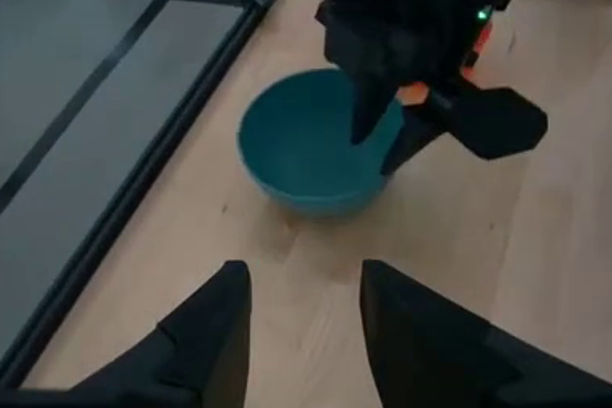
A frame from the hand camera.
Operator question: is the blue bowl near (x=314, y=172) to the gripper's left in this view?
No.
How far in the gripper's pointing direction does the blue bowl near (x=314, y=172) lie beyond the fingertips?
Roughly 15.2 inches.
